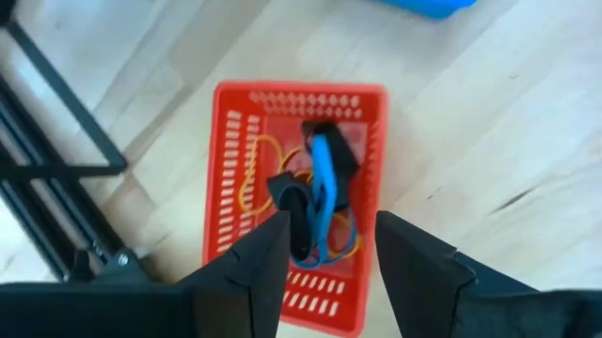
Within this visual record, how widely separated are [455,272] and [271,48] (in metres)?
0.234

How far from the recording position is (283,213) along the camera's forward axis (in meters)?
0.102

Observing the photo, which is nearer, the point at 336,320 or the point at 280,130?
the point at 336,320

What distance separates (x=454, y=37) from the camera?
0.212 metres

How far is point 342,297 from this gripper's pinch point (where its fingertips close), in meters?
0.128

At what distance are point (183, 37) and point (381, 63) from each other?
0.180m

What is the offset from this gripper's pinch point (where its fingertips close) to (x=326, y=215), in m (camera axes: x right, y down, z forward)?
(0.006, 0.010, 0.097)

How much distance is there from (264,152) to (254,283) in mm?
199

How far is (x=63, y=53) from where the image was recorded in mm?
319

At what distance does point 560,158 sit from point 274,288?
216 millimetres

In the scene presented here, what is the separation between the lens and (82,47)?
1.021 ft

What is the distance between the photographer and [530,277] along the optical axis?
0.205 meters

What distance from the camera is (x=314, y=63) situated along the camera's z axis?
0.795 ft

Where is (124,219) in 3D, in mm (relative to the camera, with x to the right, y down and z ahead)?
(-180, 48, 305)

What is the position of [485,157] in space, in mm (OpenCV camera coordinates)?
(126, -10, 210)

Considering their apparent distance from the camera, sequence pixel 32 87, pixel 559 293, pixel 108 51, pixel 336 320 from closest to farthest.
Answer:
pixel 559 293 < pixel 336 320 < pixel 108 51 < pixel 32 87

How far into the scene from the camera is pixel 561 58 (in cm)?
19.5

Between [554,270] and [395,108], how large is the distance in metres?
0.152

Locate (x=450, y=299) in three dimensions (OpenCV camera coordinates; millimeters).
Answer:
(30, 26, 61)

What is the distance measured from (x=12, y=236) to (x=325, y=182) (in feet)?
1.245

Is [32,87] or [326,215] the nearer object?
[326,215]

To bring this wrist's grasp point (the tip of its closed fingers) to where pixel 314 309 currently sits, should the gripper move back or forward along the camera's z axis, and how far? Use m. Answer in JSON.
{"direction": "forward", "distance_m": 0.095}

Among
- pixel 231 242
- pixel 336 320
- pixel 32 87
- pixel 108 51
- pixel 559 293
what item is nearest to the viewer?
pixel 559 293

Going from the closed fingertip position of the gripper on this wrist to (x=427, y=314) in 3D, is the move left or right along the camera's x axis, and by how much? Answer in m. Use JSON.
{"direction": "right", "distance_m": 0.019}

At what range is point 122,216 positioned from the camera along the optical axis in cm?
30.5

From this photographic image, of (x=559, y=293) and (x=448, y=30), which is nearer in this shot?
(x=559, y=293)

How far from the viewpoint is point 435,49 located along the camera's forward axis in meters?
0.216
